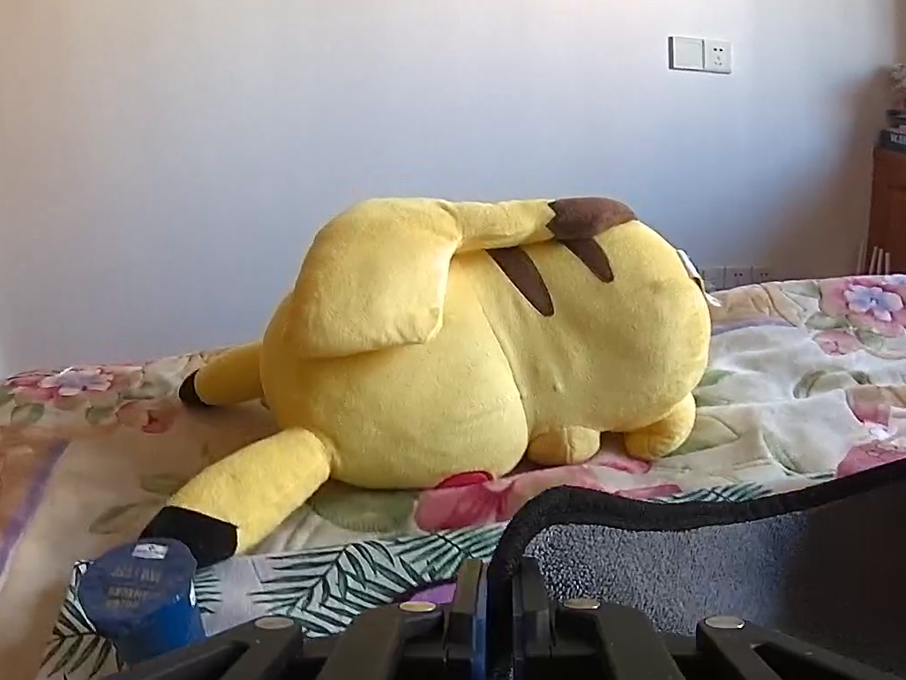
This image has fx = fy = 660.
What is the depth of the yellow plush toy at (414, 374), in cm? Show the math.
True span: about 22.4 cm
Endpoints: (374, 198), (440, 484)
Span in pixels = sqrt((440 - 374)^2 + (484 - 198)^2) = 294 px
Distance from the camera = focal length * true span / span in pixels = 660 * 22.4 / 294 = 50.3 cm
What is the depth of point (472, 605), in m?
0.109
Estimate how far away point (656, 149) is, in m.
1.437
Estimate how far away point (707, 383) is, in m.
0.659
